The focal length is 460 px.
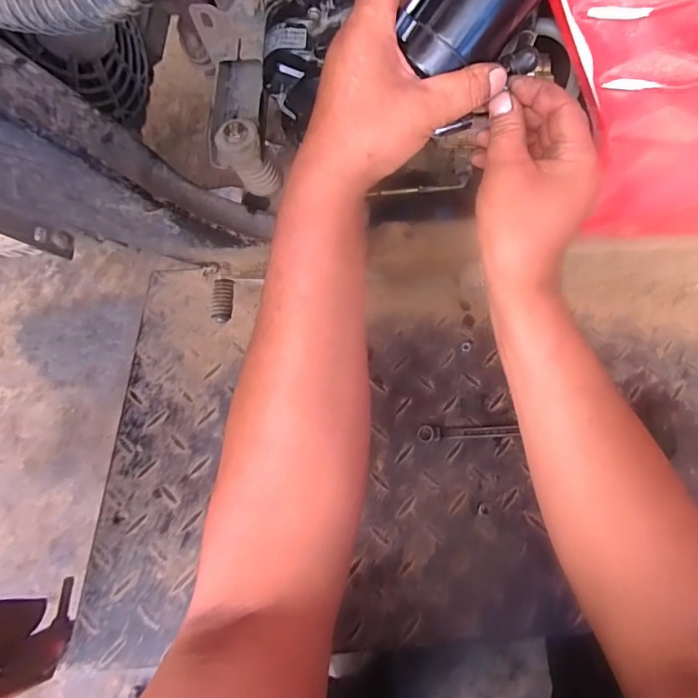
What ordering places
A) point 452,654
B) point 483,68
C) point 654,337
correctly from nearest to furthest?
point 483,68 → point 654,337 → point 452,654

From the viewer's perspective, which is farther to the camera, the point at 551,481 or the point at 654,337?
the point at 654,337

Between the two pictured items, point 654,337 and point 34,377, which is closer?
point 654,337

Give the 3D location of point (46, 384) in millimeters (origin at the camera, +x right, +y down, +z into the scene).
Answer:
(-482, 43, 872)

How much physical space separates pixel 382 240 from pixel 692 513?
0.368m

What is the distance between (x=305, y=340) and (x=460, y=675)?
0.630 meters

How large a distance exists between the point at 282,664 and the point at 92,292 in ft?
2.625

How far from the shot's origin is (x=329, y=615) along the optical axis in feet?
0.942

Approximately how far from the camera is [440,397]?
45.5 cm

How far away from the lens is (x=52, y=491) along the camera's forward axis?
83.2cm

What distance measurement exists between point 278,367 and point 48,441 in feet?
2.362

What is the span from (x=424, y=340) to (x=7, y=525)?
28.37 inches

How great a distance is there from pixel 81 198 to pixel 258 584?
0.316 meters

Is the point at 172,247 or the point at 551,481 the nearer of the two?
the point at 551,481

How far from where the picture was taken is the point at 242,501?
0.288 m

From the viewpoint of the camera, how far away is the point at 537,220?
10.05 inches

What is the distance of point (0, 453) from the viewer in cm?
85.7

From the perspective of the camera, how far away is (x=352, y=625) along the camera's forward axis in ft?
1.356

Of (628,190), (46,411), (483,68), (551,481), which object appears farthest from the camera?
(46,411)

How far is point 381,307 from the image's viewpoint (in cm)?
48.9

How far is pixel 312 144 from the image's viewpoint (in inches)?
10.23

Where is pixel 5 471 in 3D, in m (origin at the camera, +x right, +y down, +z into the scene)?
(-0.513, 0.172, 0.851)

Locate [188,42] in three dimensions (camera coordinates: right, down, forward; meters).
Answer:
(-0.179, -0.357, 0.517)
